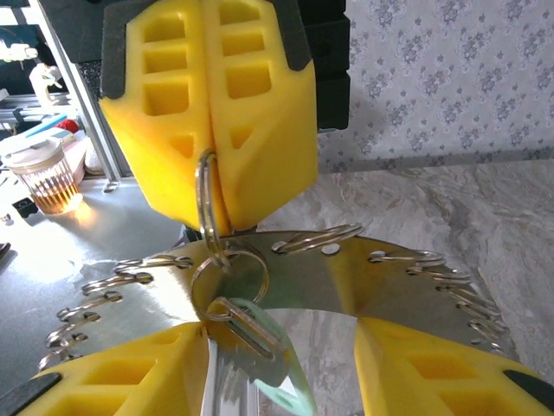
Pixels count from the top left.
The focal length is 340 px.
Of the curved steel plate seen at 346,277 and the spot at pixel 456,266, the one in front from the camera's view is the curved steel plate seen at 346,277.
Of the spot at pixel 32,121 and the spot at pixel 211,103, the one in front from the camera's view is the spot at pixel 211,103.
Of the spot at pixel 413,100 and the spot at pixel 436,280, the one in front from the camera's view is the spot at pixel 436,280.
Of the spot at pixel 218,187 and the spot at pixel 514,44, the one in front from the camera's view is the spot at pixel 218,187.
